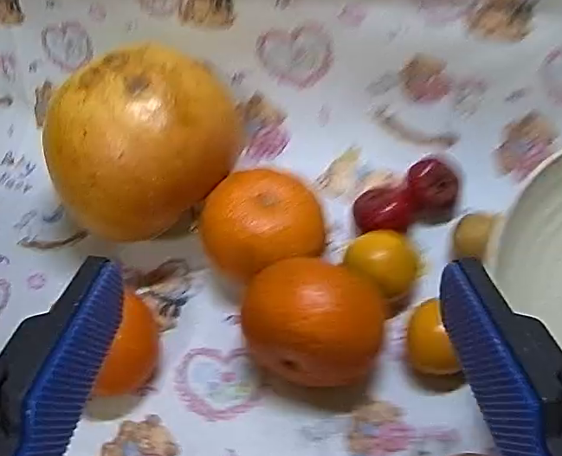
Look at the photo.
please estimate depth for the large yellow grapefruit near x=141, y=143

Approximately 18.7 cm.

depth check: the point at x=329, y=357 vs the point at x=82, y=255, which is farther

That's the point at x=82, y=255.

how far is it the point at x=487, y=209 to the point at x=14, y=90

The distance is about 28.2 cm.

Work out how far the point at x=82, y=255 is from the large yellow grapefruit near x=141, y=143.

Just about 8.8 cm.

Quick one: depth of the point at x=255, y=228?

About 19.8 cm from the camera.

The point at x=255, y=228 and the point at x=41, y=413: distance?

Estimated: 13.0 cm.

Can you see whether the point at x=41, y=413 or the point at x=14, y=90 is farther from the camera?

The point at x=14, y=90.

